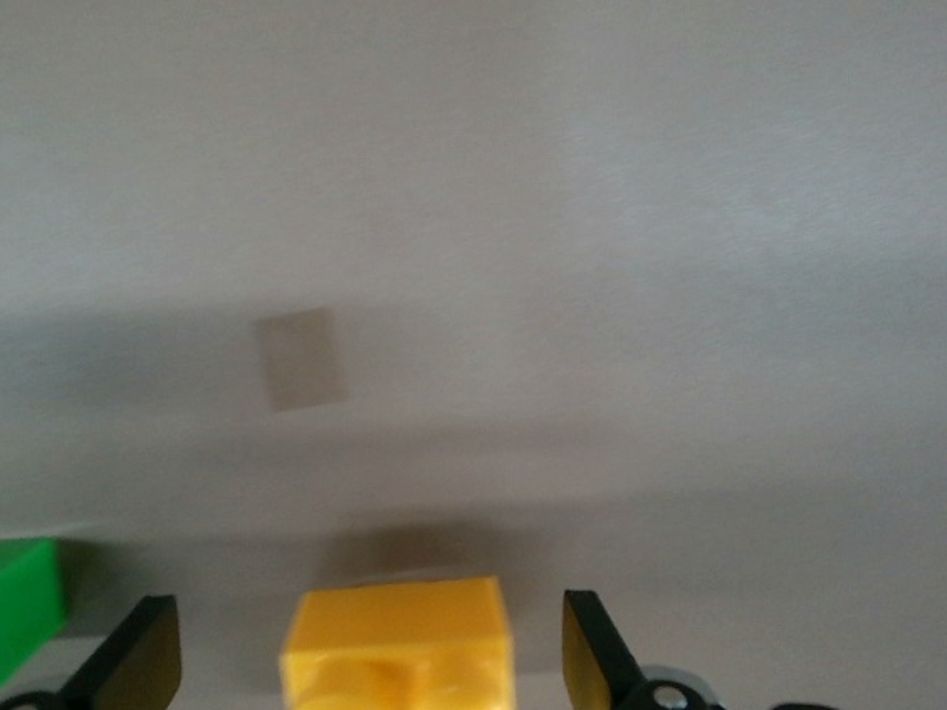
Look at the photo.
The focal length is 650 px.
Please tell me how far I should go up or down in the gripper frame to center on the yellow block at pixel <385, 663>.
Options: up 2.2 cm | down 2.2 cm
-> down 2.2 cm
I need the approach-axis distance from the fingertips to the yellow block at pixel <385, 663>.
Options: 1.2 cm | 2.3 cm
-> 1.2 cm
